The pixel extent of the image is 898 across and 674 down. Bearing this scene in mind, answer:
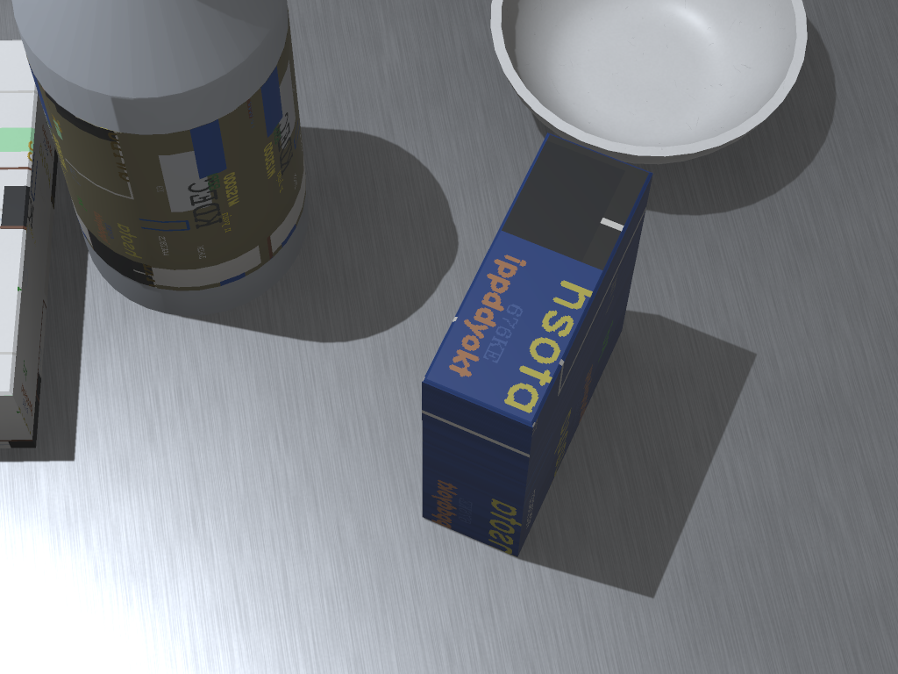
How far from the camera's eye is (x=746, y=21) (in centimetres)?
58.0

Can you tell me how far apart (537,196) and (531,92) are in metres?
0.101

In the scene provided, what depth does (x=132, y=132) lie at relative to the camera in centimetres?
46.5

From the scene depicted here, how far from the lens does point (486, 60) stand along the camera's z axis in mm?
588

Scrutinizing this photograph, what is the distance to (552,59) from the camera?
582 millimetres

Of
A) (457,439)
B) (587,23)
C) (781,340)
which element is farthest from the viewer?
(587,23)

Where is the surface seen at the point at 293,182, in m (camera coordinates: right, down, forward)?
(-0.041, -0.041, 0.527)

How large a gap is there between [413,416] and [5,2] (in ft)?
0.603

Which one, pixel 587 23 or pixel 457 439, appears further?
pixel 587 23

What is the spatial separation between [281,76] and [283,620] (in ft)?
0.457

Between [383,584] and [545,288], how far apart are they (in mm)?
103

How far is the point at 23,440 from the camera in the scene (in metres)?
0.526

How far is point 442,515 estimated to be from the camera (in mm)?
515

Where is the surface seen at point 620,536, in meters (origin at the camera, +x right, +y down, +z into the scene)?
(0.045, 0.053, 0.522)

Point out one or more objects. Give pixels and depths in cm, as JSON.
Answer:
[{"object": "bowl", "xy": [651, 69], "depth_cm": 58.3}]

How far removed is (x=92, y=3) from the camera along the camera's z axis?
0.441 m

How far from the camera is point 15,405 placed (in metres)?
0.506

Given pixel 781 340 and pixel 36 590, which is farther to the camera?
pixel 781 340
